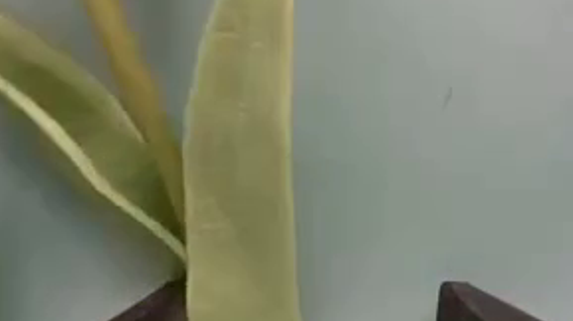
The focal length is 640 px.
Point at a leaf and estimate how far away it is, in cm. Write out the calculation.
Location: (244, 181)
Endpoints: (185, 221), (294, 212)
Size in pixels = √((294 - 185)² + (221 - 212)²) = 109 px
Real size ≈ 1.7 cm
Depth = focal length × real size / size in pixels = 640 × 1.7 / 109 = 10.0 cm
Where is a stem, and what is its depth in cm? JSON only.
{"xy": [100, 2], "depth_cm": 9.2}
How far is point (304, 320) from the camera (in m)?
0.120
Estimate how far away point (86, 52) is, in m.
0.100
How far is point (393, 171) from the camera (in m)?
0.110
